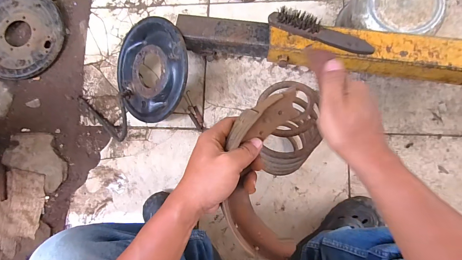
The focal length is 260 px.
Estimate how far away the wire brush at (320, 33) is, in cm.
56.3
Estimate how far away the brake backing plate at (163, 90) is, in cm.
70.5
